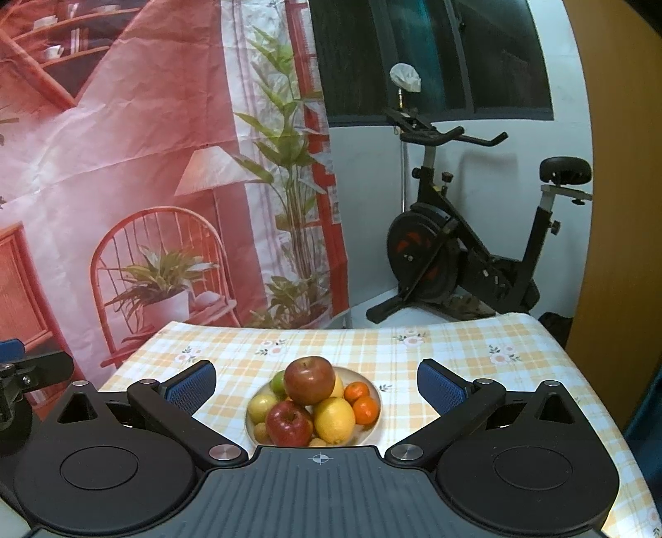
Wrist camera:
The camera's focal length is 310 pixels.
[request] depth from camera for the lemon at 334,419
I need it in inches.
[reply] 13.9 in
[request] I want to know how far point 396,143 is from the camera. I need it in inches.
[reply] 62.0 in
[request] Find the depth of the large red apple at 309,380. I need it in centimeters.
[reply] 36.0 cm
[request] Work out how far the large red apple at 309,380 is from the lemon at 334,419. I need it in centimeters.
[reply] 5.9 cm
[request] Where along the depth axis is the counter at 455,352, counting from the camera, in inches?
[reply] 19.7 in
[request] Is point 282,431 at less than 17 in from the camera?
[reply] Yes
